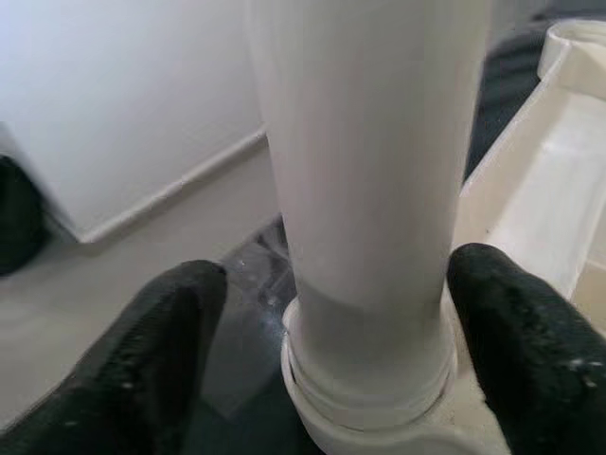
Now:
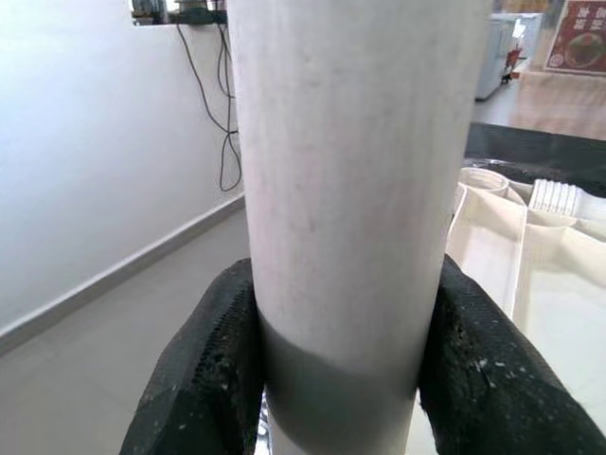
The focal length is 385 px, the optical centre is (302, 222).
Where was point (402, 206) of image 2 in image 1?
moved
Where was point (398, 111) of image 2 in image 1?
moved
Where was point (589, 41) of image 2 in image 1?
out of view
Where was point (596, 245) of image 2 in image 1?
out of view
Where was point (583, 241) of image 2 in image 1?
out of view
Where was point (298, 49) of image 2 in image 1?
moved
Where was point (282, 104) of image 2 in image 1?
moved
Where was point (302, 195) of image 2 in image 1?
moved
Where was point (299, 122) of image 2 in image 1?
moved
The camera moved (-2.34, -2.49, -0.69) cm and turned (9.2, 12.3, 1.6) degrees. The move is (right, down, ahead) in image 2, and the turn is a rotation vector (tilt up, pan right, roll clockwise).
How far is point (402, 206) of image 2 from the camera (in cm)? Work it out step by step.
In image 1: it moved, so can't triangulate
Depth by eye ≈ 5.5 cm
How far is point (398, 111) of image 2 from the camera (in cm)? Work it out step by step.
In image 1: it moved, so can't triangulate
Depth by eye ≈ 5.1 cm
